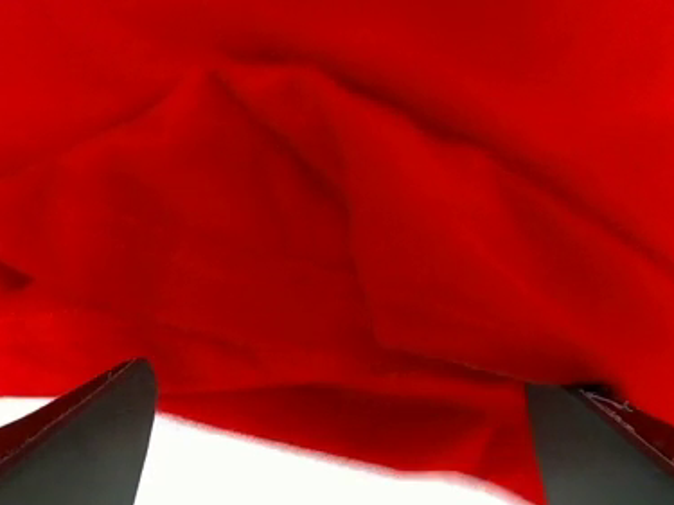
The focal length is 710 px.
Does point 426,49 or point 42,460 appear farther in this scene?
point 426,49

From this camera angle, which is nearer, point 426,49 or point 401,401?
point 426,49

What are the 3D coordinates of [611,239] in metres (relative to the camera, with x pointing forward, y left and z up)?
(0.148, -0.058, 0.003)

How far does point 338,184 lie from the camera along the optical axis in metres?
0.159

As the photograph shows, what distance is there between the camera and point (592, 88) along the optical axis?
143 mm

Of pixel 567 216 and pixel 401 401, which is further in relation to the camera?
pixel 401 401

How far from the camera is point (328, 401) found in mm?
177

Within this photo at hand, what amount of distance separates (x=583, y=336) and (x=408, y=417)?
46 mm

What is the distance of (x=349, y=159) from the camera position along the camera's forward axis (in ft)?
0.510

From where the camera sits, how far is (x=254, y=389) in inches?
7.09

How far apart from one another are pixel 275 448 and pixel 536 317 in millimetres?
80

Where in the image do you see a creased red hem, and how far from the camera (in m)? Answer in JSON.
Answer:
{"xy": [308, 211], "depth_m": 0.165}

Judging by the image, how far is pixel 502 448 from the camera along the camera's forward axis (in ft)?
0.545

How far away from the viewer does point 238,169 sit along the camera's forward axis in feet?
0.547

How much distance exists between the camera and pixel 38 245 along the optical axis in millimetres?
177

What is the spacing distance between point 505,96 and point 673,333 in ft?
0.204

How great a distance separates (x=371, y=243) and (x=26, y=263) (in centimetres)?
8.8

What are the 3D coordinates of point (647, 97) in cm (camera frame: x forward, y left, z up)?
(14.1, -6.2, 3.1)
